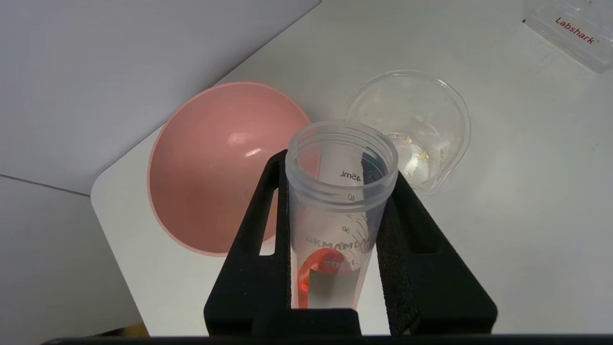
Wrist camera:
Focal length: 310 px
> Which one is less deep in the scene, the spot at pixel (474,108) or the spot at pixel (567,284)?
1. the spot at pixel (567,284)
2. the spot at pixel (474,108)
1. the spot at pixel (567,284)
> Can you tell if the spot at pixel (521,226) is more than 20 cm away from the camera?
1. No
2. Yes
2. Yes
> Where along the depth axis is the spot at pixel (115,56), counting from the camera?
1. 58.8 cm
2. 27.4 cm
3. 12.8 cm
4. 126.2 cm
2. 27.4 cm
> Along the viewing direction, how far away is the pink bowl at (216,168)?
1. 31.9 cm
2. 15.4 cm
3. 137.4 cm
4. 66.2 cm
1. 31.9 cm
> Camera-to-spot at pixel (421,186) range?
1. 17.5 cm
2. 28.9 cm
2. 28.9 cm
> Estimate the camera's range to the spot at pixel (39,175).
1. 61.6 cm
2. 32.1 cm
2. 32.1 cm
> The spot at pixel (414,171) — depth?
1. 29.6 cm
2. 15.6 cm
1. 29.6 cm
